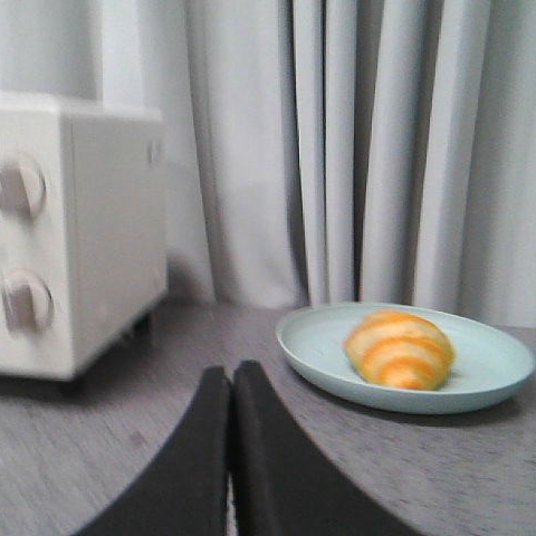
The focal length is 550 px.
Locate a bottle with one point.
I can't answer that: there isn't a bottle in the photo.
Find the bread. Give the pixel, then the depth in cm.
(x=400, y=350), 41.2 centimetres
